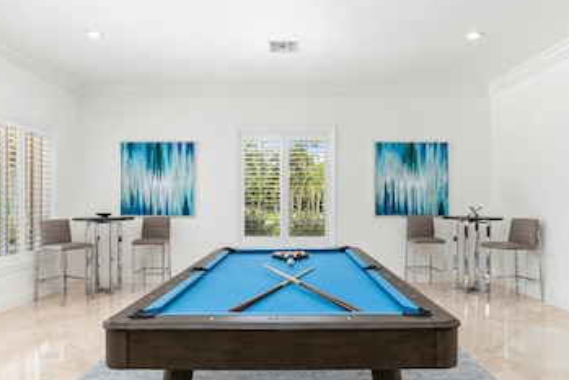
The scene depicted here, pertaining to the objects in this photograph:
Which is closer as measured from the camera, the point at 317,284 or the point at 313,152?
the point at 317,284

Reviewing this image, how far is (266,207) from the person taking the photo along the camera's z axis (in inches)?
242

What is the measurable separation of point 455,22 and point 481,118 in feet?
8.65

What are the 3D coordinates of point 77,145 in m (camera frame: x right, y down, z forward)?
(-2.85, -0.60, 6.06)

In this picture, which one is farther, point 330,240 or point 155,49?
point 330,240

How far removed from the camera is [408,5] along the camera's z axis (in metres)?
3.54

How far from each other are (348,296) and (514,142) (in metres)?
4.48

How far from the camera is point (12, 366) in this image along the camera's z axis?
304 centimetres

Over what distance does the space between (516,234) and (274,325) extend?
4.45 meters

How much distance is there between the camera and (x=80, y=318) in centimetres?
427

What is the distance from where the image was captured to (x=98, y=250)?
5795 mm

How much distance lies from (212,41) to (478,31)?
8.42 feet

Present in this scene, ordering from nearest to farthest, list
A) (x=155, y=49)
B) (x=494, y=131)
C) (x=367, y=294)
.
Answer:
(x=367, y=294) < (x=155, y=49) < (x=494, y=131)

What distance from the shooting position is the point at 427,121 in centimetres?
612

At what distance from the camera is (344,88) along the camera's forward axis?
6039 mm

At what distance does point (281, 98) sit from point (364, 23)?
93.9 inches

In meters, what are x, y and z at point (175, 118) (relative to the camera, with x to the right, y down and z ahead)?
(-1.52, -1.00, 6.13)

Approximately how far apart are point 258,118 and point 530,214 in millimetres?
3708

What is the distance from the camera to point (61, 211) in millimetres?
5726

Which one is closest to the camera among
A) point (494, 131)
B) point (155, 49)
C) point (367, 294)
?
point (367, 294)

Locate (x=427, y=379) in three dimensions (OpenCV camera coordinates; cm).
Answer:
(92, 121, 272)

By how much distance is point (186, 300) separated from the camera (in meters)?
2.04
